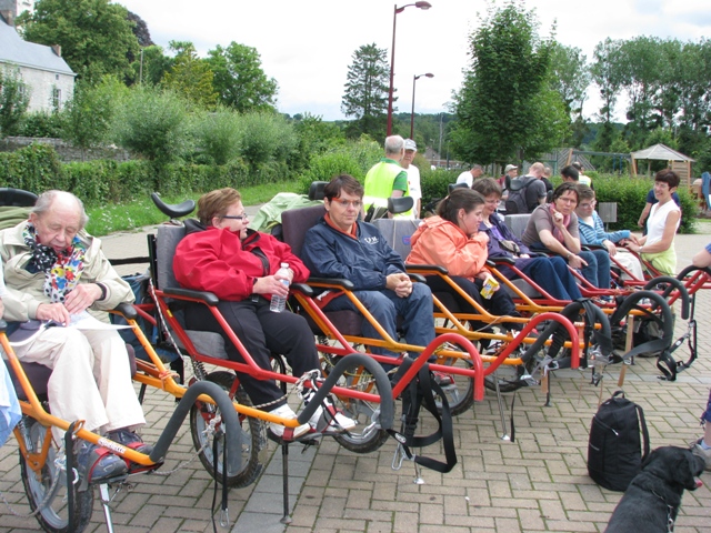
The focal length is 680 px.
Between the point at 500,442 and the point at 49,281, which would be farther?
the point at 500,442

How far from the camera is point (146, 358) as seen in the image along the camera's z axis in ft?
13.9

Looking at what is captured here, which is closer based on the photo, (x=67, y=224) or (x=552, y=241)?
(x=67, y=224)

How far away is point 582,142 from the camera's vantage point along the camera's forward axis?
260 feet

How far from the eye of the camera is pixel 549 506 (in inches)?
142

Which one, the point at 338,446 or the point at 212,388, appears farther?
the point at 338,446

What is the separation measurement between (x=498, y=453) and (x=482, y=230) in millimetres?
2202

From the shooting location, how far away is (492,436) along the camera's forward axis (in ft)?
15.0

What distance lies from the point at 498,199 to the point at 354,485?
324cm

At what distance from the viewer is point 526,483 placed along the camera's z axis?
3875mm

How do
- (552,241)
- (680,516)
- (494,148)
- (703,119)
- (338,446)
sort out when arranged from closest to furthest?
(680,516), (338,446), (552,241), (494,148), (703,119)

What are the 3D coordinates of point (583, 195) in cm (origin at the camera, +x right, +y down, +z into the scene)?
(238, -74, 705)

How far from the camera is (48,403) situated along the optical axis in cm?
326

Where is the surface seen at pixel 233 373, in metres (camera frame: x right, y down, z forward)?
(-0.72, 0.64, 4.01)

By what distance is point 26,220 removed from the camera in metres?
3.85

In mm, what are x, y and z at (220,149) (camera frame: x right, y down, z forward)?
(-5956, -5172, 29859)

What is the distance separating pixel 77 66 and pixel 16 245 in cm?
7294

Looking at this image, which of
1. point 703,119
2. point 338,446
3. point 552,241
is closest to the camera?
point 338,446

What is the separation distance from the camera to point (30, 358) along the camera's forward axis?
3.20 m

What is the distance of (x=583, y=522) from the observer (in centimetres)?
345

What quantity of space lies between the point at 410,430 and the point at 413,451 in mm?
1429

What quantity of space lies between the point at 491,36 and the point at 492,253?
1418cm

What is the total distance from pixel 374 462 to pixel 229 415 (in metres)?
1.97
